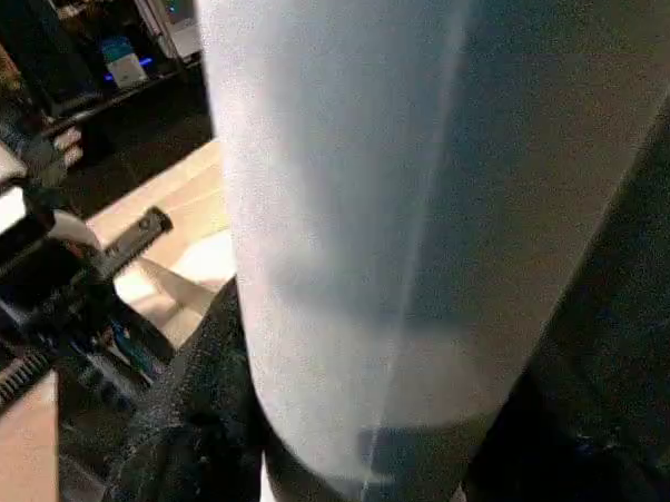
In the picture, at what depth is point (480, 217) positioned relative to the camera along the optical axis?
43 mm

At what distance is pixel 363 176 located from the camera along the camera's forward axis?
0.042 meters

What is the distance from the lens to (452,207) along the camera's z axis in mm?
42

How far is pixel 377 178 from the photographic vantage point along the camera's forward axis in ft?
0.137

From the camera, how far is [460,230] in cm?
4.4

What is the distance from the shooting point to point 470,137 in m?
0.039

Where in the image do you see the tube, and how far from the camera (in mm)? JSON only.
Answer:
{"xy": [393, 205], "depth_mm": 43}

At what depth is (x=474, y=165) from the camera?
1.59 inches

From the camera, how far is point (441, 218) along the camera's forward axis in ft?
0.141
